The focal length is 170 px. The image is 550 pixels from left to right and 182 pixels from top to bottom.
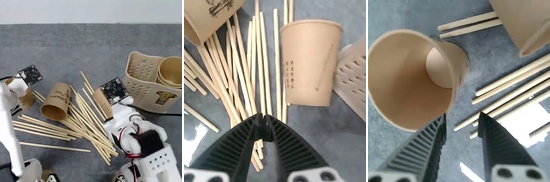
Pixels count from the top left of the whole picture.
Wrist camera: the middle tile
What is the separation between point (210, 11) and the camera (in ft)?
0.603

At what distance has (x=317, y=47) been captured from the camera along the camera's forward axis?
0.179 m

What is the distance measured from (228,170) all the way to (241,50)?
187 millimetres

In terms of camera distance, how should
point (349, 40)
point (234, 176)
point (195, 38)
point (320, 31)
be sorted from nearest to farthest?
1. point (234, 176)
2. point (320, 31)
3. point (195, 38)
4. point (349, 40)

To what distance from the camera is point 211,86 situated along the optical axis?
9.22 inches

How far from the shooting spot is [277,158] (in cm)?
8.9

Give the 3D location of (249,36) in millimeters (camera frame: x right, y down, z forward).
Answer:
(-36, -77, 244)

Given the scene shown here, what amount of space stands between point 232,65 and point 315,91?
0.124 m

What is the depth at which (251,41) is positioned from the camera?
24.6 centimetres

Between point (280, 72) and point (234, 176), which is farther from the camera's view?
point (280, 72)

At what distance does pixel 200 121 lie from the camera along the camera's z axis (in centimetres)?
22.8

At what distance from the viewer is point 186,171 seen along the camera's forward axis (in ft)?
0.237

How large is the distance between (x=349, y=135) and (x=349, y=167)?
0.137ft

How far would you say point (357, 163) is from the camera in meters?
0.233

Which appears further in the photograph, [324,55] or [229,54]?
[229,54]

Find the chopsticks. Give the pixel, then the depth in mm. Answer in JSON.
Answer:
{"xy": [254, 76], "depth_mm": 239}

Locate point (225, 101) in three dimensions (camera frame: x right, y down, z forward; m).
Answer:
(-0.067, 0.014, 0.232)
